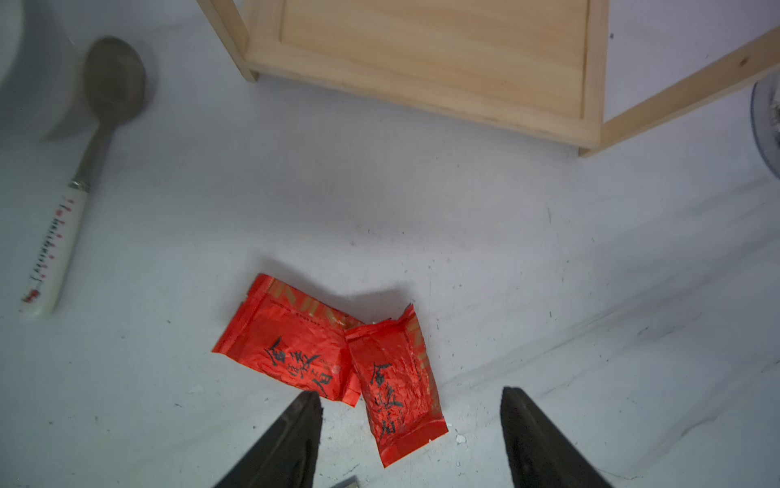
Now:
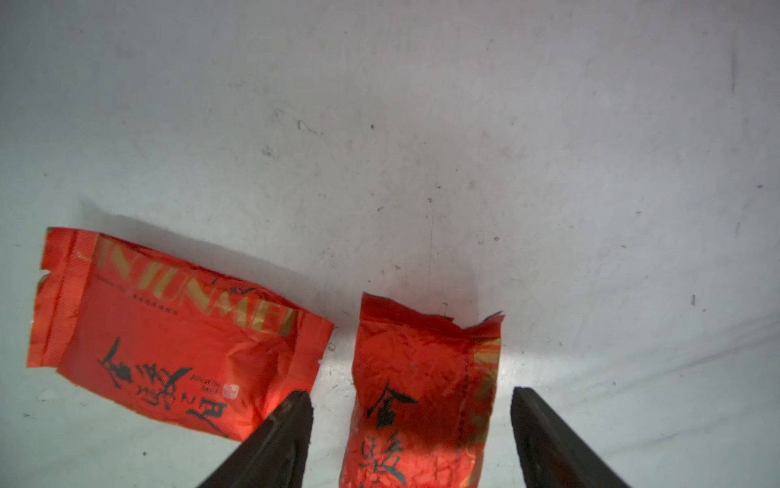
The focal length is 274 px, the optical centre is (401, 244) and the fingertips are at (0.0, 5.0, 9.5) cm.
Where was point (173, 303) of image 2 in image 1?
[318, 319]
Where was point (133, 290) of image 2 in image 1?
[296, 310]
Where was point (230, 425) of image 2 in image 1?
[329, 389]
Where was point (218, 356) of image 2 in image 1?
[335, 349]
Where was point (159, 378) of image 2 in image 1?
[301, 360]
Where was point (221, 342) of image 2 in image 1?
[338, 341]
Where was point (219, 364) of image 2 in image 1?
[335, 354]
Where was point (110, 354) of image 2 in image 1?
[274, 345]
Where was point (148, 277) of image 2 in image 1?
[306, 305]
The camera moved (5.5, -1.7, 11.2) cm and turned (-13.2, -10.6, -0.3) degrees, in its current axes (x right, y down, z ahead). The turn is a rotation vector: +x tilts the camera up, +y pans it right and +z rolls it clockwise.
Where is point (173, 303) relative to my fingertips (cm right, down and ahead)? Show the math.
Match in image 1: (318, 319)
Lens distortion: small
Corrected for the turn = (318, 319) rotated by (13.2, 10.6, 0.3) degrees = (373, 252)
Shift in x = 373 - 173 = 200 px
Pixels from centre = 373 - 401 = -28 px
Depth = (focal length × move right - pixels from centre × move ahead) / shift = (274 × 5.5 - (-28) × 11.2) / 200 = (1507 - (-313.6)) / 200 = 1820.6 / 200 = 9.1 cm
Right of the camera ≈ -7.6 cm
Down from the camera ≈ 1.8 cm
Offset = (right, down, depth) - fingertips = (-7.6, 1.8, 9.1) - (0.0, 5.0, 9.5) = (-7.6, -3.2, -0.4) cm
Between the fingers? no
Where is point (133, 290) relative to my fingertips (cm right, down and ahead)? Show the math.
Match in image 1: (296, 310)
Lens distortion: small
Corrected for the turn = (296, 310) rotated by (13.2, 10.6, 0.3) degrees = (353, 243)
Shift in x = 353 - 133 = 220 px
Pixels from centre = 353 - 401 = -48 px
Depth = (focal length × move right - pixels from centre × move ahead) / shift = (274 × 5.5 - (-48) × 11.2) / 220 = (1507 - (-537.6)) / 220 = 2044.6 / 220 = 9.3 cm
Right of the camera = (x - centre x) × depth / focal length = (133 - 401) × 9.3 / 274 = -9.1 cm
Down from the camera = (y - centre y) × depth / focal length = (290 - 244) × 9.3 / 274 = 1.6 cm
Offset = (right, down, depth) - fingertips = (-9.1, 1.6, 9.3) - (0.0, 5.0, 9.5) = (-9.1, -3.4, -0.2) cm
Between the fingers? no
